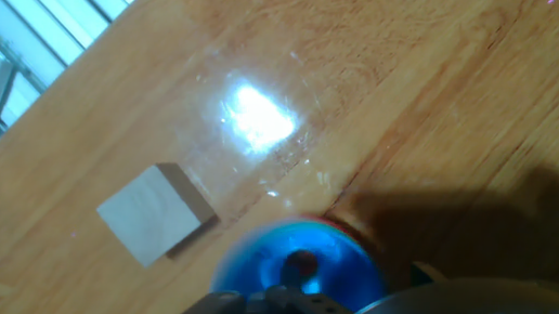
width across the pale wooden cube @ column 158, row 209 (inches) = 2.4
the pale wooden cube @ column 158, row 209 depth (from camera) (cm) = 30.5
